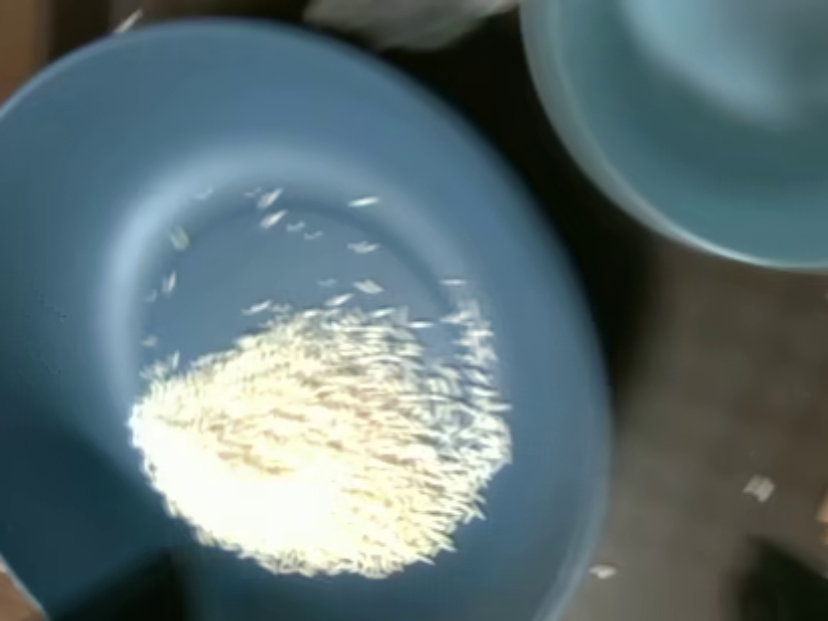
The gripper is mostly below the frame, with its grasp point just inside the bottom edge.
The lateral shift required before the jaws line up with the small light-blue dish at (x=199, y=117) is 7.1 centimetres left.
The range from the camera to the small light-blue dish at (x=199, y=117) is 18.0 centimetres.
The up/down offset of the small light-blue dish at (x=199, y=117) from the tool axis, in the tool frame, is 5.7 centimetres up.
